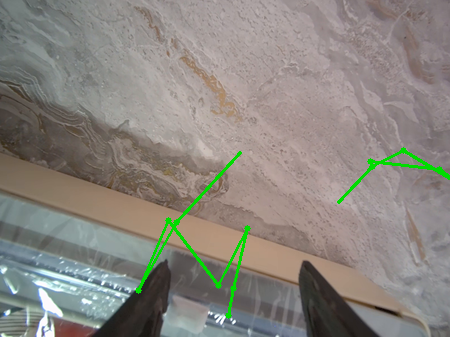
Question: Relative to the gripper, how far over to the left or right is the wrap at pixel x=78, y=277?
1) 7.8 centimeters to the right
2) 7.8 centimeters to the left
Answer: 2)

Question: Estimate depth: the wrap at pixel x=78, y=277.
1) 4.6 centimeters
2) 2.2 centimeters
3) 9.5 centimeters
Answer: 3)

